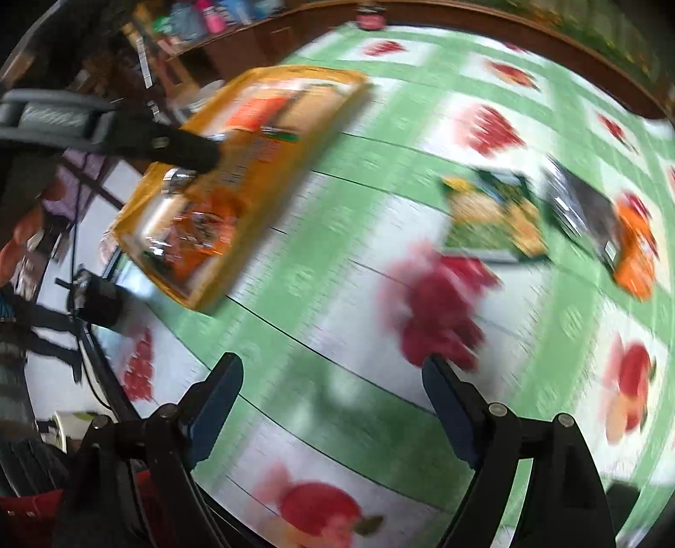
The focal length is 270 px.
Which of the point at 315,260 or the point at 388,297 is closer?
the point at 388,297

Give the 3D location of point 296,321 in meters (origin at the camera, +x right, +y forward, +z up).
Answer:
(-0.029, 0.182, -0.034)

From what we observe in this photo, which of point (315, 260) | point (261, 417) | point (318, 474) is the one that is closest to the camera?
point (318, 474)

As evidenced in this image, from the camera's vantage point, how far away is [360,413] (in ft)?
0.492

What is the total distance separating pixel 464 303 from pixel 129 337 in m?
0.315

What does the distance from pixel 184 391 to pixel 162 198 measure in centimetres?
23.3

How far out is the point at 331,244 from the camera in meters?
0.200

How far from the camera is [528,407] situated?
124mm

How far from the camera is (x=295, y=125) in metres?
0.240

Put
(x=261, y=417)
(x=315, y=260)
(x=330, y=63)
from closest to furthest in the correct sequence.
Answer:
(x=261, y=417)
(x=315, y=260)
(x=330, y=63)

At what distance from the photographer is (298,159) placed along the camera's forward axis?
0.203 meters

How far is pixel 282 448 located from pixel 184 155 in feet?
0.604

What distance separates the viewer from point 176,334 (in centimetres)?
20.1

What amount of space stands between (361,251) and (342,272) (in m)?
0.020

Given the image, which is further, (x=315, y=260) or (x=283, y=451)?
(x=315, y=260)

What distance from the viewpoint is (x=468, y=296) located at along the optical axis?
163 millimetres

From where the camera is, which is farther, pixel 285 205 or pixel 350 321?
pixel 285 205

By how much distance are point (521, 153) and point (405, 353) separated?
22.1 cm

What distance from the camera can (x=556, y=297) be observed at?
0.475 ft

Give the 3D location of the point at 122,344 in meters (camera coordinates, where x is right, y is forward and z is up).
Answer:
(-0.238, 0.213, -0.076)

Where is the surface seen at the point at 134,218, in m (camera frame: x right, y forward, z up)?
(-0.243, 0.247, 0.070)

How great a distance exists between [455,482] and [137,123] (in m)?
0.247

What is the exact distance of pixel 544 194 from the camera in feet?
0.572
